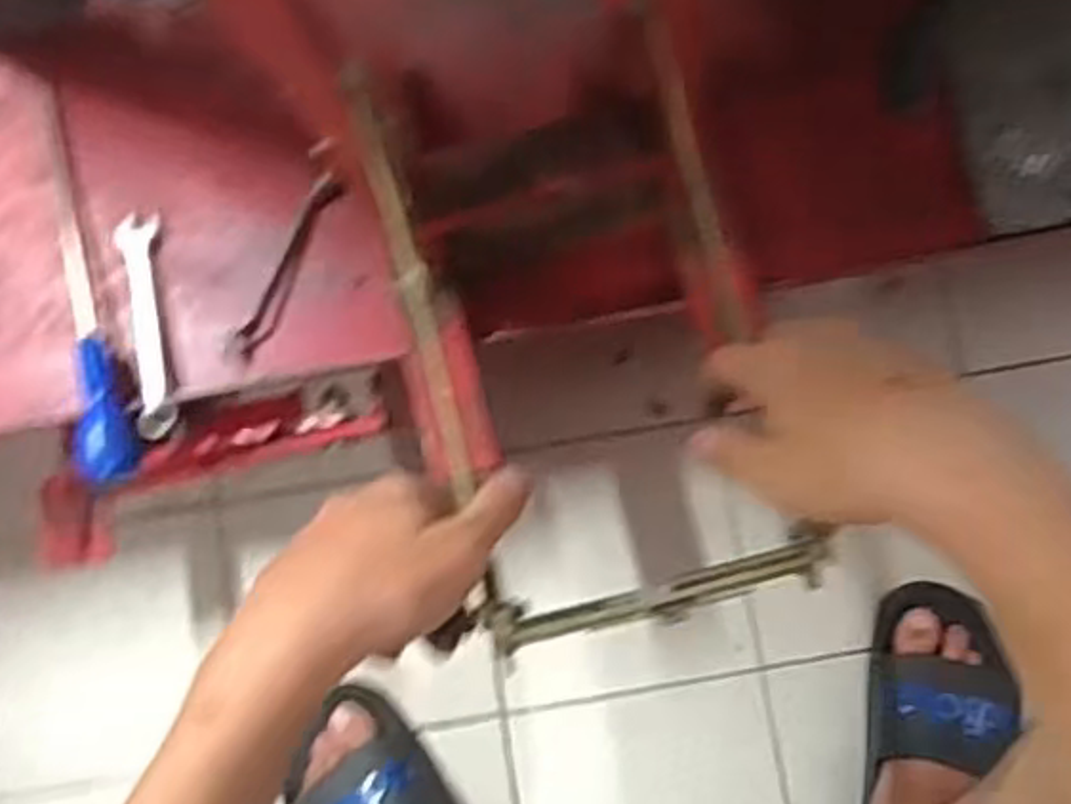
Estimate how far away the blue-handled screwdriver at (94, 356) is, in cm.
69.3
